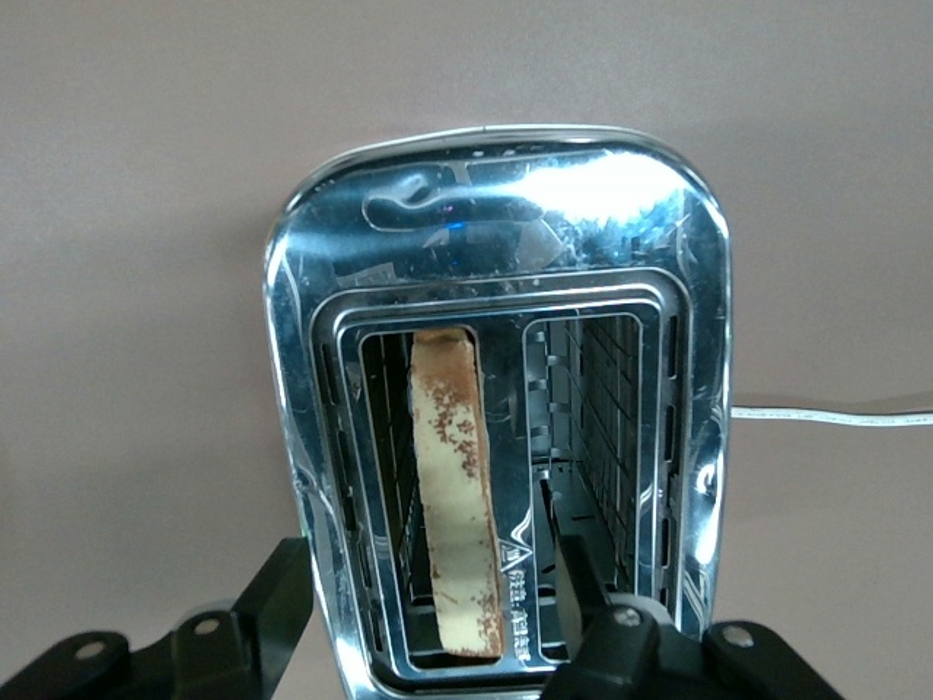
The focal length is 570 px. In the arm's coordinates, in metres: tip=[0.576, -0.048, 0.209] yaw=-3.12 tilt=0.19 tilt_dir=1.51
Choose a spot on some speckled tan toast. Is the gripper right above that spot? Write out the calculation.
Speckled tan toast: at (454, 489)
Going straight down, the gripper lands at: (433, 552)
Error right in the image ≈ 0.006 m
Error up in the image ≈ 0.021 m
Image right, in the arm's axes = (cos(yaw), sin(yaw)) = (cos(-3.12), sin(-3.12)) = (-1.000, -0.022)
Image up, in the arm's axes = (-sin(yaw), cos(yaw)) = (0.022, -1.000)
Move = error right × image right + error up × image up = 0.006 × (-1.000, -0.022) + 0.021 × (0.022, -1.000) = (-0.006, -0.021) m
Target = tip + move = (0.576, -0.048) + (-0.006, -0.021) = (0.570, -0.069) m
Distance to move = √((-0.006)² + (-0.021)²) = 0.022 m
Lined up (within 0.02 m)? 0.022 ≥ 0.02, so no
